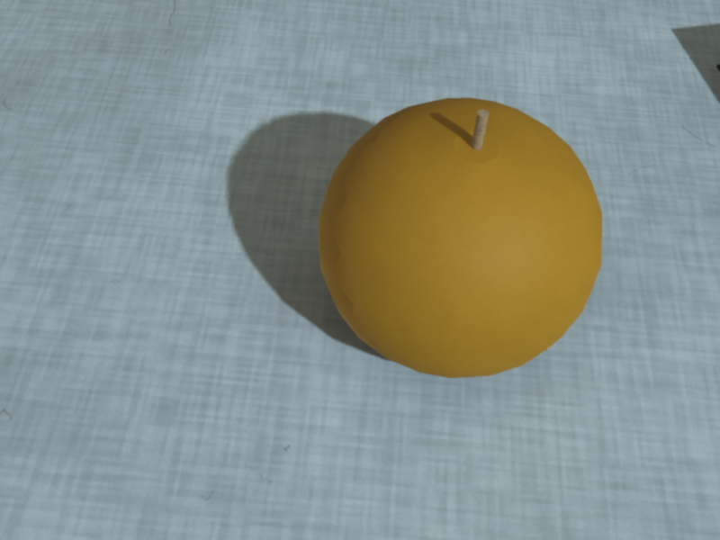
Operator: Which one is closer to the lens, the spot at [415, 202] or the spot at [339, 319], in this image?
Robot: The spot at [415, 202]
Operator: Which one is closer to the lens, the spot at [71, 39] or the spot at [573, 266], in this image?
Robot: The spot at [573, 266]
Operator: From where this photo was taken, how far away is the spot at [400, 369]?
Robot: Around 23.5 centimeters
